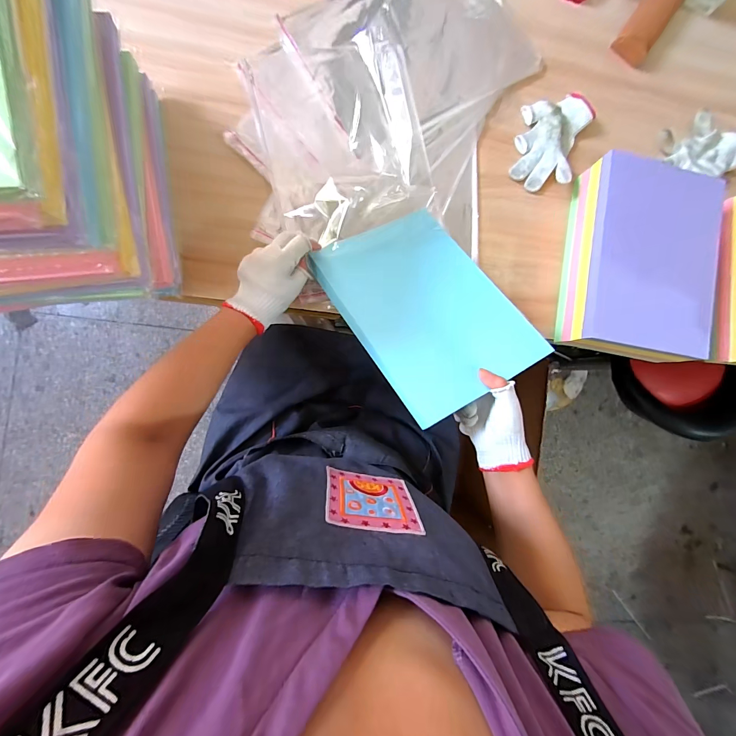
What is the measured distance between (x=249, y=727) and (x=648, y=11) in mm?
1033

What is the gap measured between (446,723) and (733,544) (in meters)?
2.210

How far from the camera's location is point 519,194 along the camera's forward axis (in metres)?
0.574

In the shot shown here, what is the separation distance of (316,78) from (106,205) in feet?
1.332

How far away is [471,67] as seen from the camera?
1.840 ft

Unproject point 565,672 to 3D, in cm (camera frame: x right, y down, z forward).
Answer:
(12.0, 18.5, 20.3)

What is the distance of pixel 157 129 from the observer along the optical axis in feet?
1.555

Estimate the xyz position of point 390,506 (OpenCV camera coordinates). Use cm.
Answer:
(1.9, 11.9, 28.8)

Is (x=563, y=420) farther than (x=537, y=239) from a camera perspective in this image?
Yes

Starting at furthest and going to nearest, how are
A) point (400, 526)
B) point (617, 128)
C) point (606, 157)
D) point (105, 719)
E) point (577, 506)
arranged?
1. point (577, 506)
2. point (617, 128)
3. point (606, 157)
4. point (400, 526)
5. point (105, 719)

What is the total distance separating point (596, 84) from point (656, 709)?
833mm

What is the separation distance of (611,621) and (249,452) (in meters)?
1.828

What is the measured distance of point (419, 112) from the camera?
544 millimetres

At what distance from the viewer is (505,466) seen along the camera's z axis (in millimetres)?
412

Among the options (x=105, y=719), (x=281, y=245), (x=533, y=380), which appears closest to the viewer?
(x=105, y=719)

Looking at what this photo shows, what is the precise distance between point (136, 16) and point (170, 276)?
370 mm

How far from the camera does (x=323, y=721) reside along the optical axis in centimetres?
14.7

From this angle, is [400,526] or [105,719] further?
[400,526]

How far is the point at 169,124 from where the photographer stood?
481mm

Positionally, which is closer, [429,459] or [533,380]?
[429,459]

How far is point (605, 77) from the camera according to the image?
589 millimetres

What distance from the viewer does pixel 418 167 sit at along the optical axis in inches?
21.38

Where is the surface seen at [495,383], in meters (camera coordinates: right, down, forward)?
(0.156, 0.019, 0.410)
